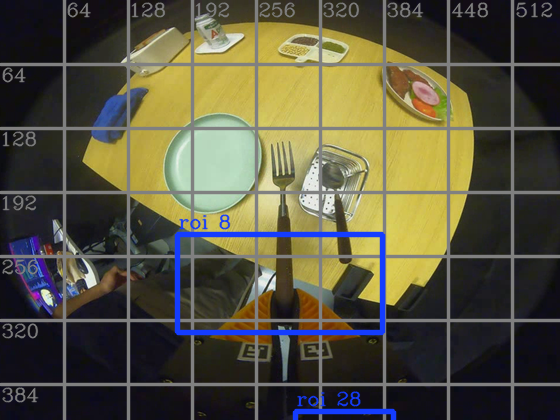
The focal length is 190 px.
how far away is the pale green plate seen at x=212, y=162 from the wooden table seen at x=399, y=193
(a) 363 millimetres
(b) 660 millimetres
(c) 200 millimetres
(a)
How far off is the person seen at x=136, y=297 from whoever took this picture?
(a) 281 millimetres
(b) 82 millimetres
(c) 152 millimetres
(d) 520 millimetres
(a)
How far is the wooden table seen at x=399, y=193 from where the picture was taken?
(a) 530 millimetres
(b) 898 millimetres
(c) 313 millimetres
(c)
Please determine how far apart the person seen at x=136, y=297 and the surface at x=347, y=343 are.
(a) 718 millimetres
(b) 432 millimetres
(b)
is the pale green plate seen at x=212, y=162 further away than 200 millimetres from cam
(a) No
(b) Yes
(b)
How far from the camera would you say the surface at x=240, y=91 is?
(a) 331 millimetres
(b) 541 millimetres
(a)
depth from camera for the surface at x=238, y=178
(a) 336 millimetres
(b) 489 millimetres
(a)
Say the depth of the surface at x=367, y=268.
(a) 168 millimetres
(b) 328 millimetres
(b)
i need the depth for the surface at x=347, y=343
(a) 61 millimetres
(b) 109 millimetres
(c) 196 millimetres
(a)
